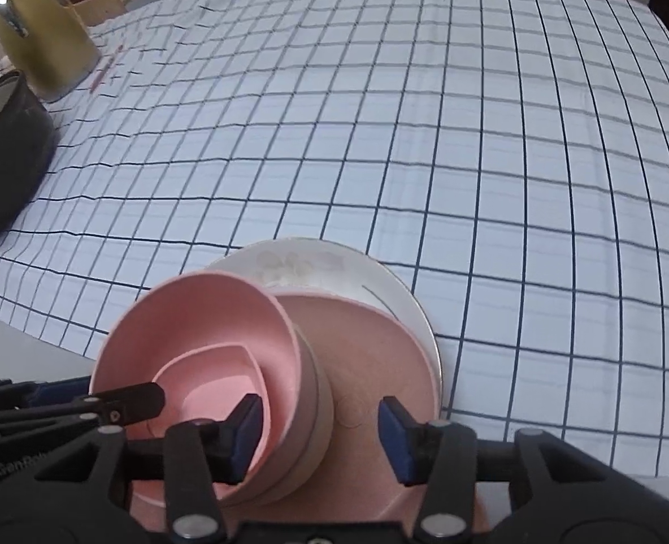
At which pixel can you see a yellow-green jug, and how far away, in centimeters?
(42, 40), 50.7 centimeters

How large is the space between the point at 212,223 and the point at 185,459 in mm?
308

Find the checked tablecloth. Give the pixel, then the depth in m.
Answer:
(500, 148), 0.332 m

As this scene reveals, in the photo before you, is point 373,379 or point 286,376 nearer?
point 286,376

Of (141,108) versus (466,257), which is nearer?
(466,257)

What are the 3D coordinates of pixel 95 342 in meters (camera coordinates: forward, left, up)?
(0.332, 0.215, -0.060)

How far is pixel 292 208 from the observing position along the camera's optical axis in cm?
34.8

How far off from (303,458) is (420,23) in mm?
487

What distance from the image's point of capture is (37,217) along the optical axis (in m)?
0.45

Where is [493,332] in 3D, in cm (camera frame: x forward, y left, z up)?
(26.5, -10.6, -3.9)

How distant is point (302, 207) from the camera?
13.66 inches

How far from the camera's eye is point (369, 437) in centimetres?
21.8

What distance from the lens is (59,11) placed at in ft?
1.68

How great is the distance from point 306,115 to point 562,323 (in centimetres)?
30.0

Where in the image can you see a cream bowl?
(313, 431)

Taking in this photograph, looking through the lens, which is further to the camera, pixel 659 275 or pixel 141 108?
pixel 141 108

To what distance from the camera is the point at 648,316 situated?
0.790 ft

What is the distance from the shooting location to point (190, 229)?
0.36 metres

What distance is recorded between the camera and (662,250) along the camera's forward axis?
0.26m

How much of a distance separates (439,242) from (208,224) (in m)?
0.20
